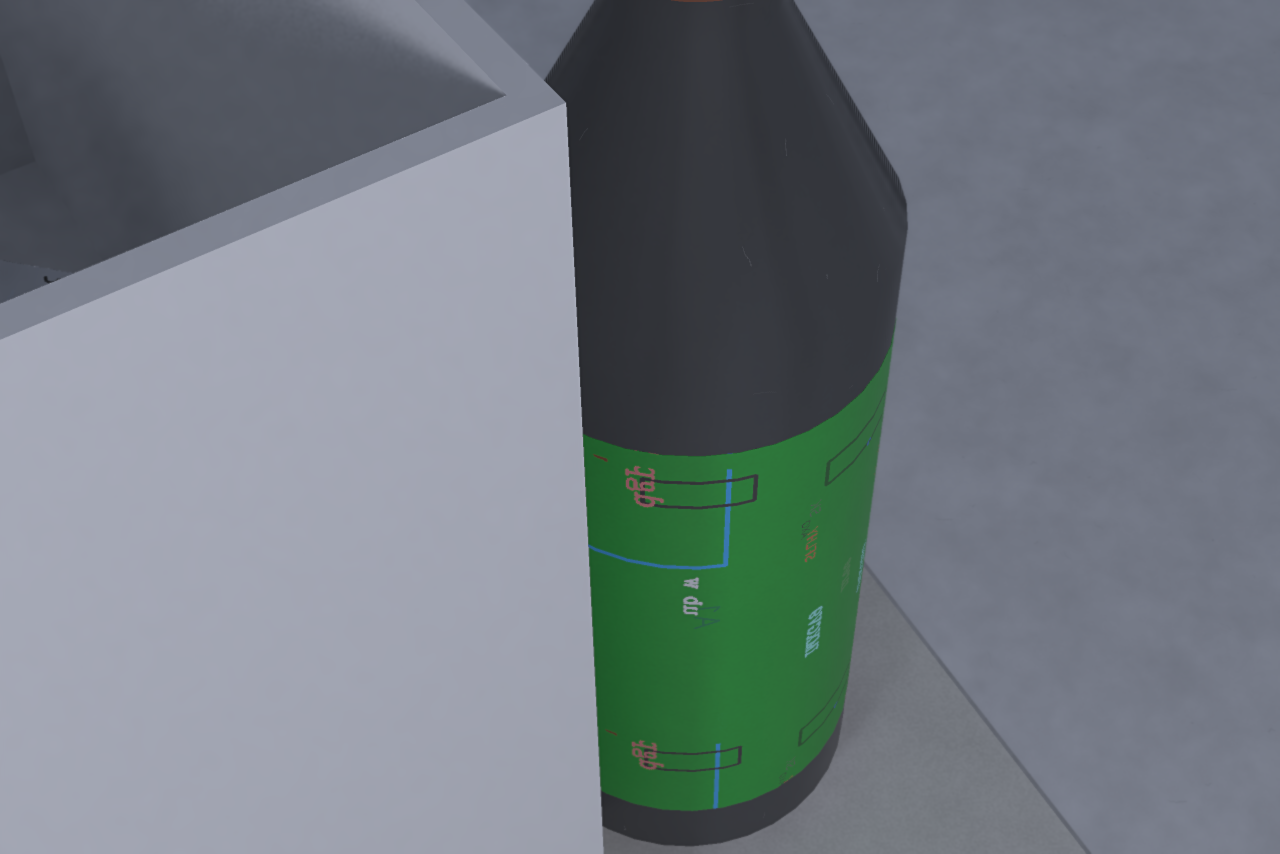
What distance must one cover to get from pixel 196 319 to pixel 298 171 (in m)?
0.104

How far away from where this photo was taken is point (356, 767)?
0.883 ft

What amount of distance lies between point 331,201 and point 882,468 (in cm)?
130.8

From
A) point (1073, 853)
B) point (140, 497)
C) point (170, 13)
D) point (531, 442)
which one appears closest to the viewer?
point (140, 497)

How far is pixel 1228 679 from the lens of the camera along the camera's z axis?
1349 millimetres

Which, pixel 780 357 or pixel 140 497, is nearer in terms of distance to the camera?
pixel 140 497

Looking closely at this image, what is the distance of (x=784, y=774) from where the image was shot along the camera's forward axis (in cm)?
38.0

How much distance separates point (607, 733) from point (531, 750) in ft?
0.230

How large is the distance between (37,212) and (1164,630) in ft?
3.429

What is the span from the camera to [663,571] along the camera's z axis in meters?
0.318

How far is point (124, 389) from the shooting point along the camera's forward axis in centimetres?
19.6

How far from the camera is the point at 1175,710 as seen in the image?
133.2cm

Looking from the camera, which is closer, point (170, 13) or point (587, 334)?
point (587, 334)

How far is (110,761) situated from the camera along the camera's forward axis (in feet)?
0.773

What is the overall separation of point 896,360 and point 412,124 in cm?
134.5

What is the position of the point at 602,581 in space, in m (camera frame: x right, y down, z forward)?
(-0.007, 0.027, 0.326)

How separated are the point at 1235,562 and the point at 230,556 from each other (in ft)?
4.262

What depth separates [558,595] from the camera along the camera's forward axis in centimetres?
27.0

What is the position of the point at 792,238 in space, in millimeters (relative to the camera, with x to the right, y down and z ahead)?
(23, -28, 276)

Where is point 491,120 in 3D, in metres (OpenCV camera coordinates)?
(-0.016, -0.033, 0.204)

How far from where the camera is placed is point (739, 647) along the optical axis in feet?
1.105

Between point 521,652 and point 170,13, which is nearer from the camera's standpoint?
point 521,652

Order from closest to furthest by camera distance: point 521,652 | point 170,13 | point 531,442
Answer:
1. point 531,442
2. point 521,652
3. point 170,13
